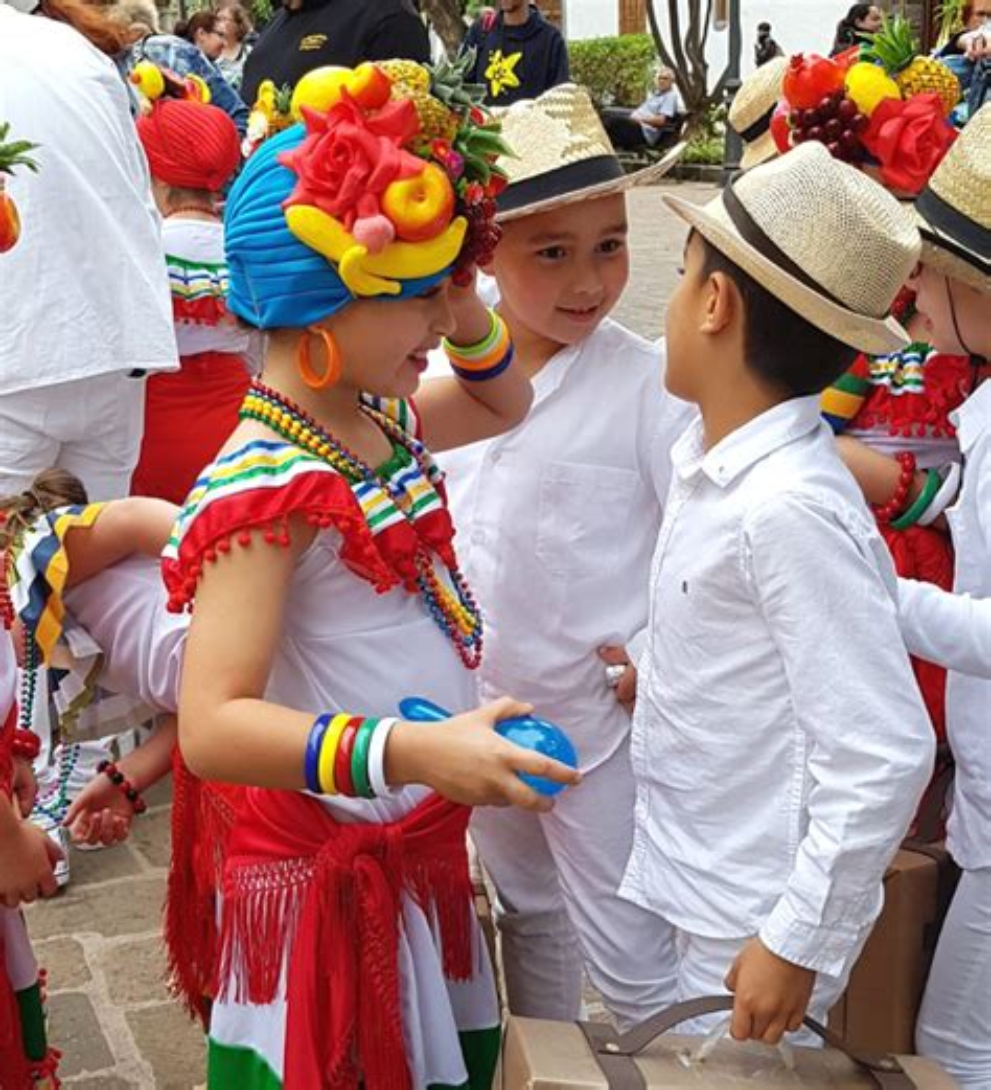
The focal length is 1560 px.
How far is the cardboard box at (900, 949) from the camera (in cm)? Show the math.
Edge pixels: (918, 845), (867, 1052)
Real span: about 37.2 cm
Span in the image = sqrt((918 - 867)^2 + (1052 - 845)^2) = 213 px
Distance = focal length * real span / span in the image = 1560 * 37.2 / 213 = 272.5 cm
